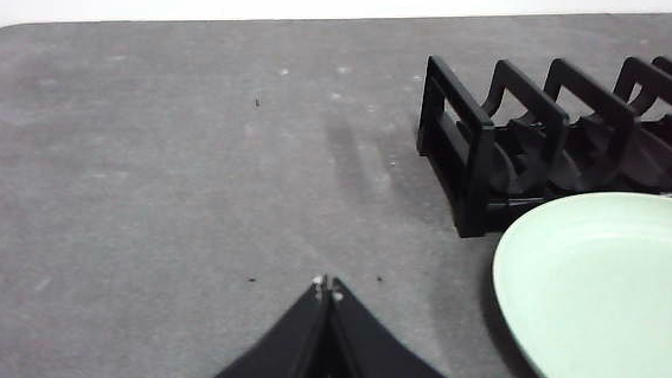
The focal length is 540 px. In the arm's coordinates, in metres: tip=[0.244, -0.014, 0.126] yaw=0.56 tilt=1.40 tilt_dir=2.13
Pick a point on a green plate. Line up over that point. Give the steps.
Green plate: pixel (615, 307)
Where the gripper would land: below the image
Gap right in the image ≈ 0.160 m
Gap up in the image ≈ 0.132 m
Image right, in the arm's axes = (cos(yaw), sin(yaw)) = (cos(0.56), sin(0.56)) = (0.847, 0.531)
Image up, in the arm's axes = (-sin(yaw), cos(yaw)) = (-0.531, 0.847)
Move = gap right × image right + gap up × image up = 0.160 × (0.847, 0.531) + 0.132 × (-0.531, 0.847) = (0.065, 0.197) m
Goal = tip + move = (0.244, -0.014) + (0.065, 0.197) = (0.309, 0.183) m
Distance to move = √(0.065² + 0.197²) = 0.207 m
Lined up before the move (within 0.02 m)? 0.207 ≥ 0.02, so no
